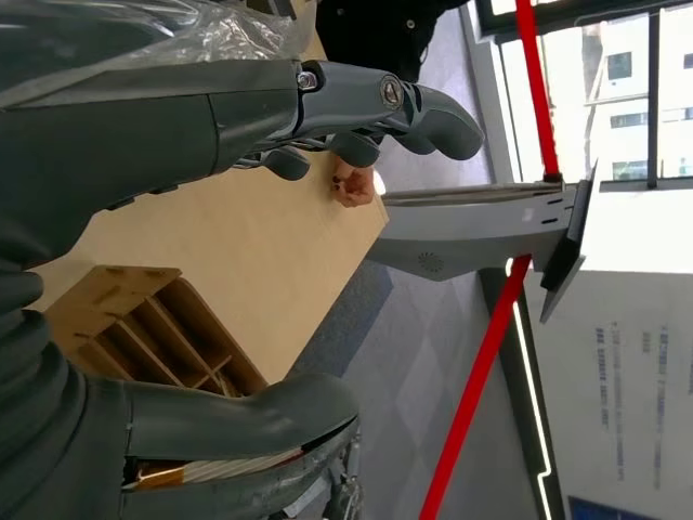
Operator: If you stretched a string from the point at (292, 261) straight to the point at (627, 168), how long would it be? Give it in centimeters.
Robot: 339.0 centimeters
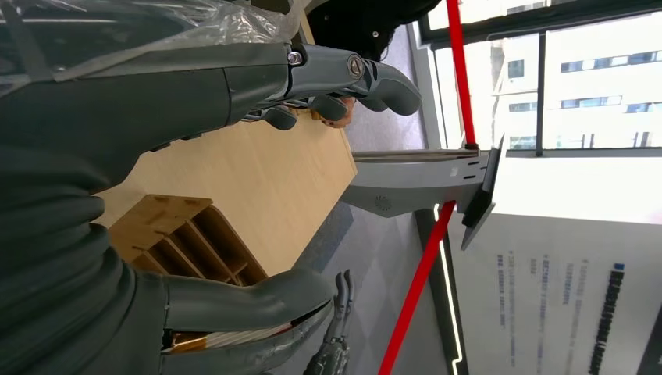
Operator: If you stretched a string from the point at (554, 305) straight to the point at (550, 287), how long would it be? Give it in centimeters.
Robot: 20.5 centimeters
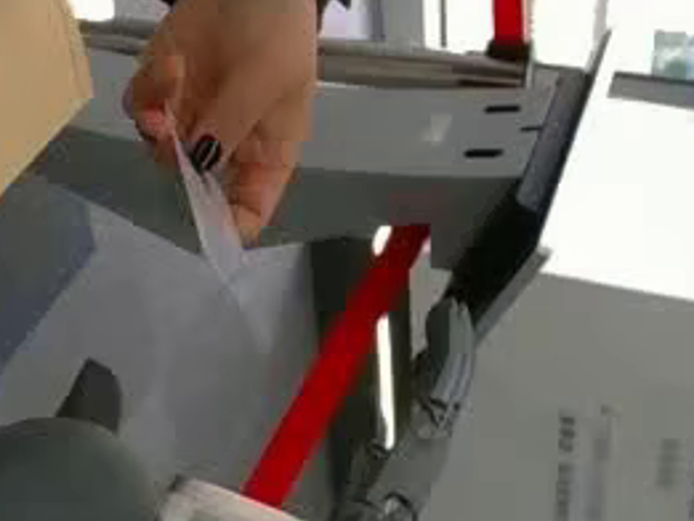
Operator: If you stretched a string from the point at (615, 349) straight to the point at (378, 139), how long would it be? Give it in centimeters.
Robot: 155.0 centimeters
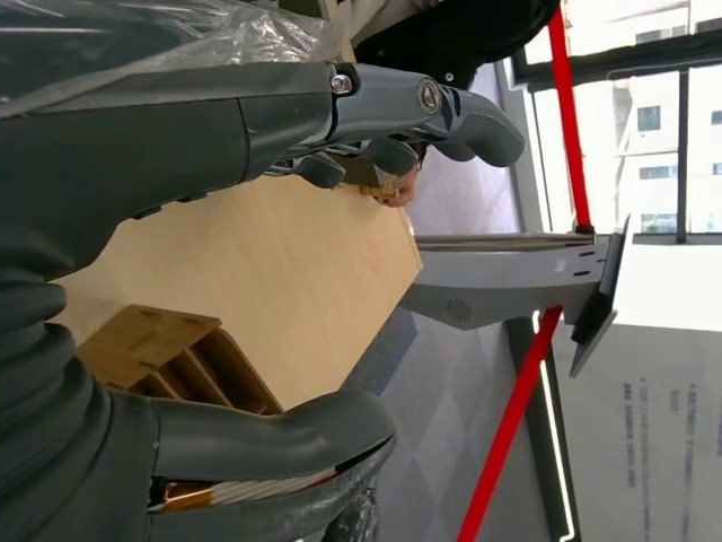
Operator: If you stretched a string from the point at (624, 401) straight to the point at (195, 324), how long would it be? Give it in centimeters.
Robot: 293.8 centimeters
